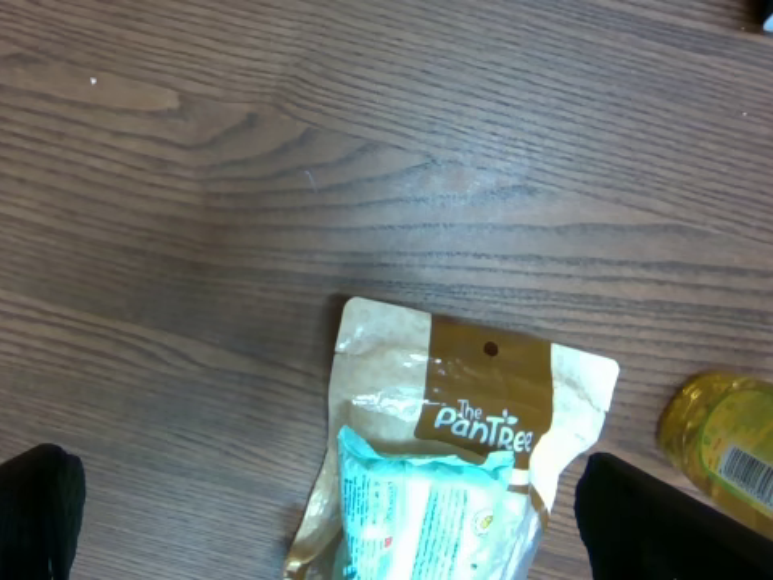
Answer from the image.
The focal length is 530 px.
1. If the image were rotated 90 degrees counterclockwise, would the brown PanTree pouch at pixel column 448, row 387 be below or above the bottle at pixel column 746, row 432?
Below
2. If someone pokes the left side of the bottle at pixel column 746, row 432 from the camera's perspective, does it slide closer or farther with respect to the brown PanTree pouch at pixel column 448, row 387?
Farther
